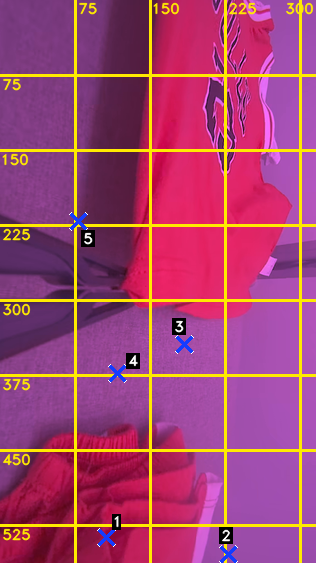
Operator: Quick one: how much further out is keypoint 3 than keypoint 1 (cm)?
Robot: 13.0 centimetres
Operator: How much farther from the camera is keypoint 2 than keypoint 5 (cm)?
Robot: 34.4 centimetres
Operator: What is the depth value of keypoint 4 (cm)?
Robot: 17.8 centimetres
